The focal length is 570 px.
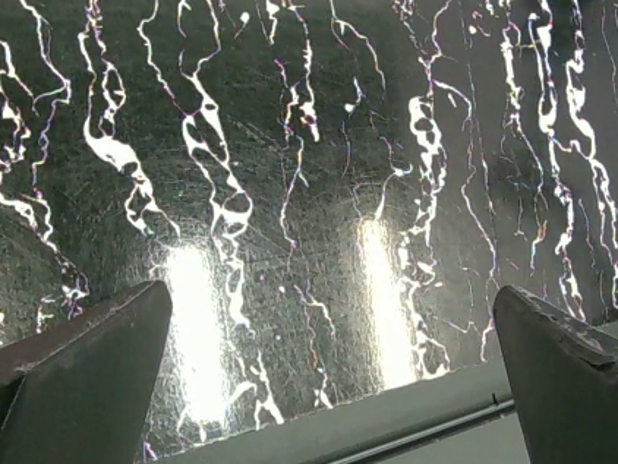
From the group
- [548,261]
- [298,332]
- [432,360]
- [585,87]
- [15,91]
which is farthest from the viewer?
[585,87]

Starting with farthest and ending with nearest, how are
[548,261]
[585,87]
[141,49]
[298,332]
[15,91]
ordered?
[585,87], [548,261], [298,332], [141,49], [15,91]

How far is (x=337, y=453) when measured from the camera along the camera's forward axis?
1.220 feet

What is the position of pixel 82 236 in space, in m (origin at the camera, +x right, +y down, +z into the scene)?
(-0.124, 0.002, 0.319)

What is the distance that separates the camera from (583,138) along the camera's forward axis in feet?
1.595

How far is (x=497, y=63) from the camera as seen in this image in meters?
0.452

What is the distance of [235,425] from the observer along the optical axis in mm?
345

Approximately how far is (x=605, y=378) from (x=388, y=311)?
1.013ft

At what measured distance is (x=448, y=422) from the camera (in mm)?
408

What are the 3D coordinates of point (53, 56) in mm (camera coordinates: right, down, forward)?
(-141, -97, 319)

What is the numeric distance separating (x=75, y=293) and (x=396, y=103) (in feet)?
0.808

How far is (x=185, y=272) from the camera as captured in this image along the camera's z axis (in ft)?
1.115

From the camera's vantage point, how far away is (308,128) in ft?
1.243

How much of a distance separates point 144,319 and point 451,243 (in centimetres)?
32.2

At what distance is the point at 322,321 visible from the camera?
0.373 metres

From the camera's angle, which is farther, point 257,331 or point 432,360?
point 432,360

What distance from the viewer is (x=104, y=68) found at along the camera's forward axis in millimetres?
330

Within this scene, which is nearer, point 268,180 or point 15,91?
point 15,91

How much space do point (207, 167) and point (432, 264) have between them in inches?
6.89

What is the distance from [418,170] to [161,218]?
185 millimetres

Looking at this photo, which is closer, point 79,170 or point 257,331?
point 79,170

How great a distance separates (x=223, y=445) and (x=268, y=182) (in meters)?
0.162

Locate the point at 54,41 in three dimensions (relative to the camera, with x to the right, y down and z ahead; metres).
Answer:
(-0.141, -0.106, 0.320)
